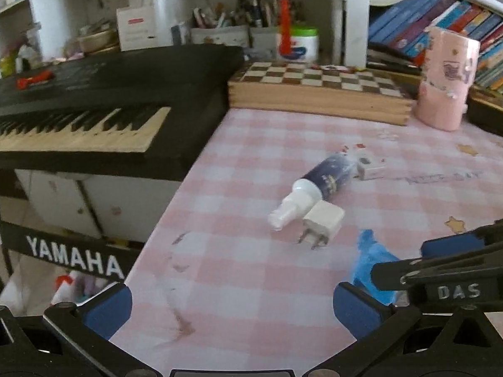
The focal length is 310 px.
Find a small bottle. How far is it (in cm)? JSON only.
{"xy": [319, 184], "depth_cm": 27.3}
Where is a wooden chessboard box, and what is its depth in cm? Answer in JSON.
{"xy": [331, 90], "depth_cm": 42.3}
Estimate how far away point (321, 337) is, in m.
0.20
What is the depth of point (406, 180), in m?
0.32
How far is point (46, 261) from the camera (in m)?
0.86
